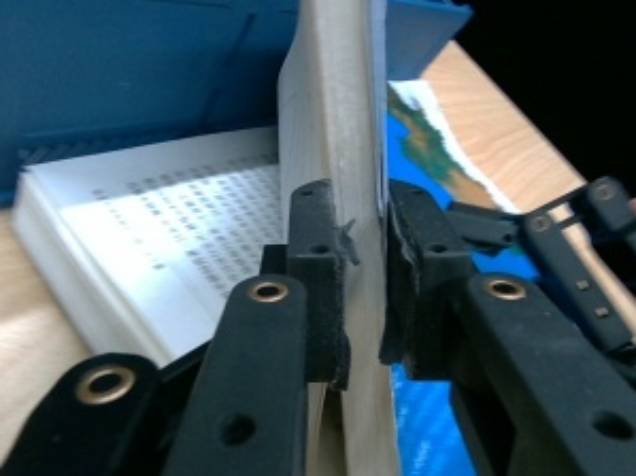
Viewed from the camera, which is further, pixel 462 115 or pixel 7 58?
pixel 462 115

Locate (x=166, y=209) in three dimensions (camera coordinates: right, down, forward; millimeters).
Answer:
(-54, -10, 167)

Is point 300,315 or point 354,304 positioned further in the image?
point 354,304

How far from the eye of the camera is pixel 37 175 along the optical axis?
5.89 inches

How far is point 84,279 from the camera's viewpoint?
0.144m

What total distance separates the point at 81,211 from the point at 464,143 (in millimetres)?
321

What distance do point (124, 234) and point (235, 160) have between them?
6.3cm

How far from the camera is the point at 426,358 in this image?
87mm

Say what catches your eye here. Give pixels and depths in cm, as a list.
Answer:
- file rack [118, 64]: 14.9 cm

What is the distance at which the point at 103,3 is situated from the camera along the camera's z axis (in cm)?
13.0

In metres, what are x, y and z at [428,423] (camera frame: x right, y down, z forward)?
(0.038, 0.063, 0.157)

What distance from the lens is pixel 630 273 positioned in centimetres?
16.4

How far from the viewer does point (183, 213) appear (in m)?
0.169

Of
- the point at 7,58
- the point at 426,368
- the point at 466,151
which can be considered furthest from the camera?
the point at 466,151

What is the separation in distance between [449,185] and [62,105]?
0.206m

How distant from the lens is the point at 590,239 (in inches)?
6.68

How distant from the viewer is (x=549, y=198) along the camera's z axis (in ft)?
1.359

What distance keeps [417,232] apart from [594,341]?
0.101 metres
